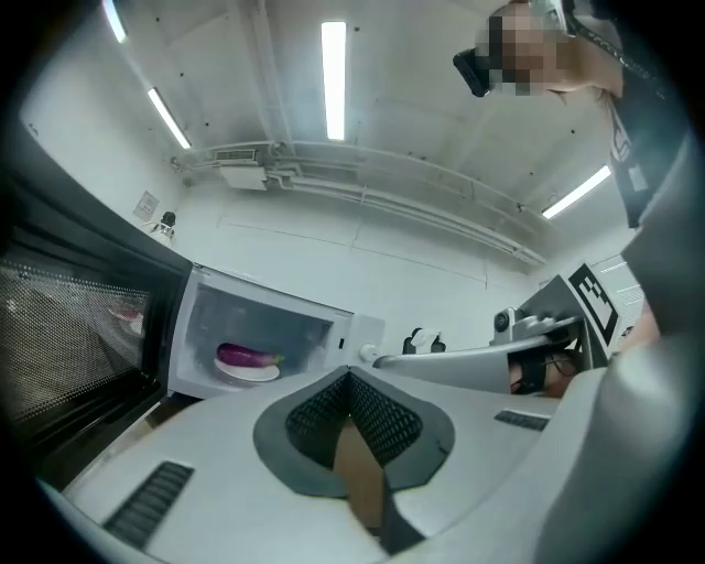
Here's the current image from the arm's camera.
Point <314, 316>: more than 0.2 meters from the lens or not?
yep
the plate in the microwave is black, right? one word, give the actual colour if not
White
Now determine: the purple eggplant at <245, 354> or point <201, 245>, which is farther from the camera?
Point <201, 245> is the farther one.
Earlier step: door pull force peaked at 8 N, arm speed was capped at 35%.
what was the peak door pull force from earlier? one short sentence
The door pull force peaked at 8 N.
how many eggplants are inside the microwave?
just one
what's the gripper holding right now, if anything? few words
nothing, it's empty
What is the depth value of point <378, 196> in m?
About 2.18 meters.
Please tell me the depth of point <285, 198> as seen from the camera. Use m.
It's 2.73 meters away.
